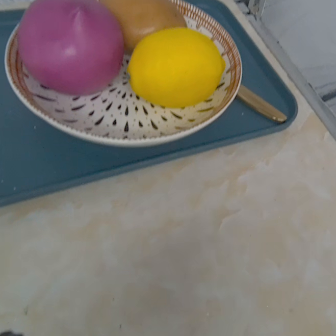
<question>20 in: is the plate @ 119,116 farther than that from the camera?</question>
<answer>No</answer>
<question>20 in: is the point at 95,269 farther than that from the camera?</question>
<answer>No</answer>
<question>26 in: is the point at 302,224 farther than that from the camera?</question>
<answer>No</answer>
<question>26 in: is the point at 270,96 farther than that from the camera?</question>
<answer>No</answer>
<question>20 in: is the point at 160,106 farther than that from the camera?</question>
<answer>No</answer>
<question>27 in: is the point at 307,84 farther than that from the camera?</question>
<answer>No</answer>
